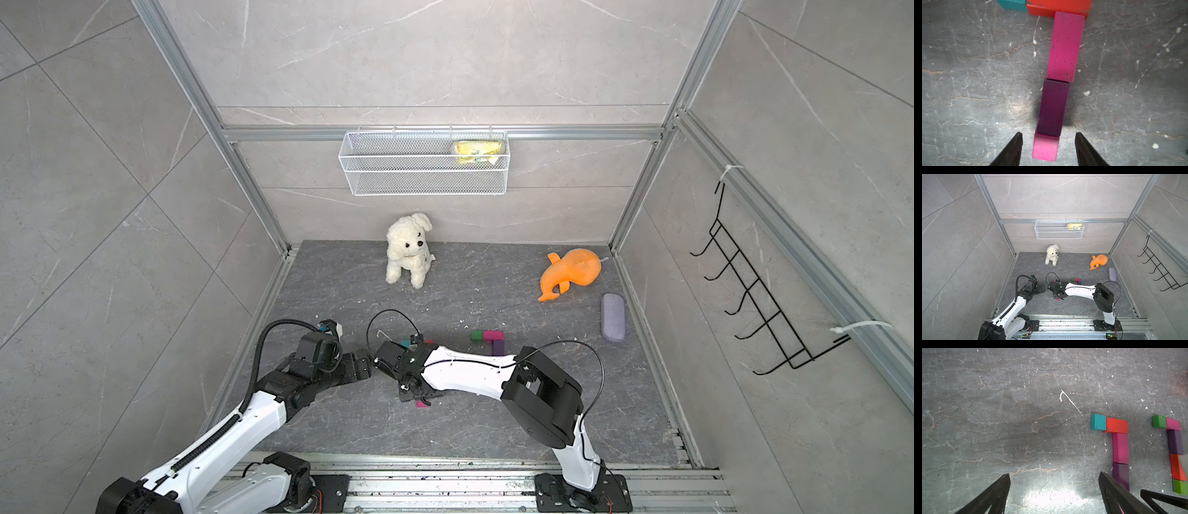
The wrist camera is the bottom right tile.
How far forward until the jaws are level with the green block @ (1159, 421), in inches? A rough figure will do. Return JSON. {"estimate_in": 6}
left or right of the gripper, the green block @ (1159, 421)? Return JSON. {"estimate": "right"}
